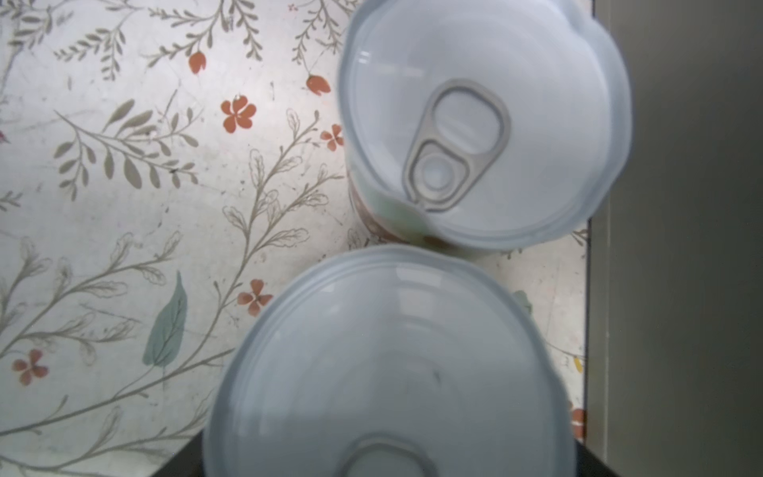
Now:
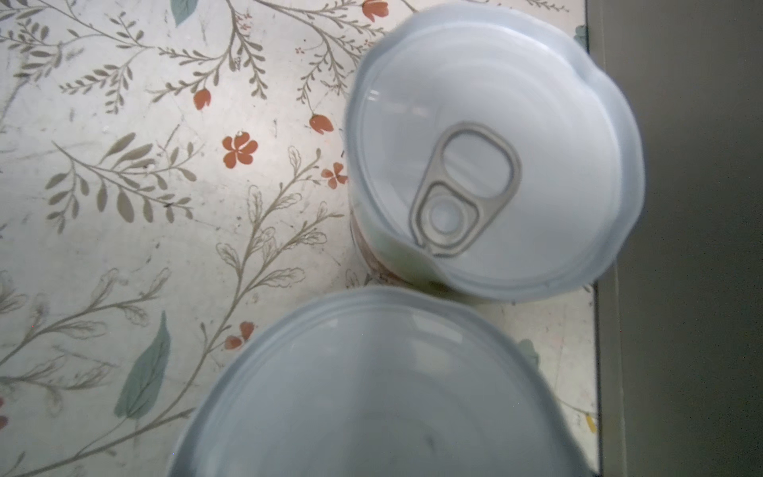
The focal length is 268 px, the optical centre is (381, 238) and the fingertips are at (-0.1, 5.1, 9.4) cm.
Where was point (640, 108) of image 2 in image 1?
[632, 58]
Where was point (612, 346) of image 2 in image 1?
[601, 294]
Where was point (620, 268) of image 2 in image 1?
[613, 221]
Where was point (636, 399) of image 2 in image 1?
[619, 339]
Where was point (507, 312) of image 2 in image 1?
[503, 266]
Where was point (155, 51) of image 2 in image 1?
[145, 12]
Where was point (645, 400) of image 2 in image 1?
[627, 339]
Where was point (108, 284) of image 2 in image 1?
[124, 247]
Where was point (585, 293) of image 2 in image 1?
[578, 246]
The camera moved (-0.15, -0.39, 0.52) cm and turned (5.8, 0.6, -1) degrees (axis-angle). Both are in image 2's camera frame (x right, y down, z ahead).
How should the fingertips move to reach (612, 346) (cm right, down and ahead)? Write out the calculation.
Same point in image 1: (601, 294)
Lens distortion: small, but non-square pixels can throw off triangulation
Estimated depth ≈ 11.0 cm
Right of the camera ≈ 9.5 cm
Down from the camera ≈ 4.2 cm
Offset = (right, down, depth) − fingertips = (9.5, 4.2, 11.0) − (-0.1, 5.1, 9.4) = (9.6, -0.9, 1.6) cm
Between the fingers? no
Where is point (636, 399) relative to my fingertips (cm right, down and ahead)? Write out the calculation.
Same point in image 1: (619, 339)
Lens distortion: small, but non-square pixels can throw off triangulation
Estimated depth ≈ 9.8 cm
Right of the camera ≈ 9.4 cm
Down from the camera ≈ 5.5 cm
Offset = (right, down, depth) − fingertips = (9.4, 5.5, 9.8) − (-0.1, 5.1, 9.4) = (9.5, 0.4, 0.4) cm
Between the fingers? no
